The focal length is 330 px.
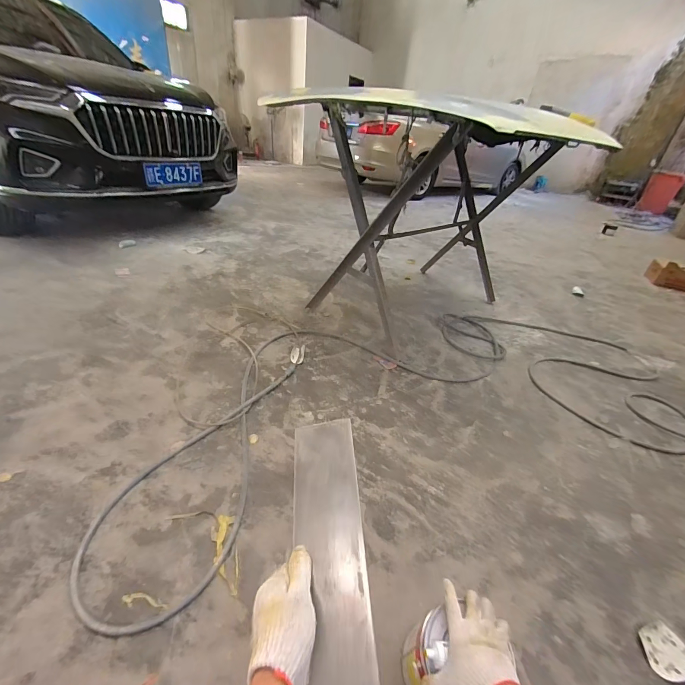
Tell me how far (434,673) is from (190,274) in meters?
2.123

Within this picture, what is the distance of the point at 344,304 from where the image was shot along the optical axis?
199.2 cm

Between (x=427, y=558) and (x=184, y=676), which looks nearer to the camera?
(x=184, y=676)

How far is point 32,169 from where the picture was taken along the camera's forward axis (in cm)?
188.6

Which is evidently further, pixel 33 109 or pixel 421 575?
pixel 33 109

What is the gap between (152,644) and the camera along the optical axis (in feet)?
2.180

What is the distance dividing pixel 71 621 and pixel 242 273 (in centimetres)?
183.4

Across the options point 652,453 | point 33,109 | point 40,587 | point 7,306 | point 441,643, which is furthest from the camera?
point 33,109

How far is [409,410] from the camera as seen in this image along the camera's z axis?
1290 millimetres

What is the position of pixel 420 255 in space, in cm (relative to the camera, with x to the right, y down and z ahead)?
(66.3, -73.6, 281.4)

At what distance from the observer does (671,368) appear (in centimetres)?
171.2

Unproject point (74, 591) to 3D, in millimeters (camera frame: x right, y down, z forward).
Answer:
(-575, 535, 713)

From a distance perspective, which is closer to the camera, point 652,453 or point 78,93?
point 652,453

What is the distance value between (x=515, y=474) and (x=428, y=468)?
0.295 m

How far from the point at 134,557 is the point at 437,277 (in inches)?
96.07

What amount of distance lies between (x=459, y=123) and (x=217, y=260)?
182.8 cm

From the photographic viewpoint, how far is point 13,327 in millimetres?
1479

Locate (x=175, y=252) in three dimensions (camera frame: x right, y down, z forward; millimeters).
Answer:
(-1176, -633, 2338)

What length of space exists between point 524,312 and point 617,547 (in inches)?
55.65

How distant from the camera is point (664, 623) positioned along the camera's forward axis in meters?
0.790

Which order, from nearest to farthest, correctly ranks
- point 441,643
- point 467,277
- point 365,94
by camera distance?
point 441,643
point 365,94
point 467,277

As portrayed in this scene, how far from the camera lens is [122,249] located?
2.322 m

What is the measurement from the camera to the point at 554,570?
33.60 inches
